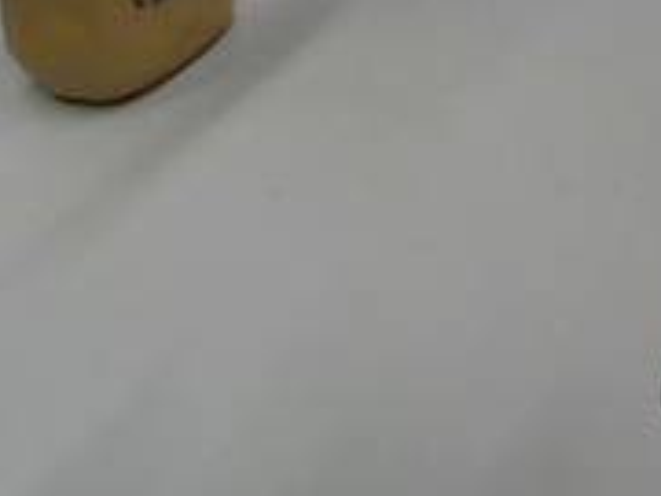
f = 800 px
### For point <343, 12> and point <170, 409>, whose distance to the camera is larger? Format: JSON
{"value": "point <343, 12>"}

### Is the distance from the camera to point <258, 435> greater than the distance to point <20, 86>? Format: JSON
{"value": false}

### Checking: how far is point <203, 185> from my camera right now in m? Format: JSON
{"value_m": 0.232}

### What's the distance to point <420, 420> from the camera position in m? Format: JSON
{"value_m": 0.164}

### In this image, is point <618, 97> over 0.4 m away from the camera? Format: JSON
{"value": false}

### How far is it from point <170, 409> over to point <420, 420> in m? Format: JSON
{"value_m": 0.054}

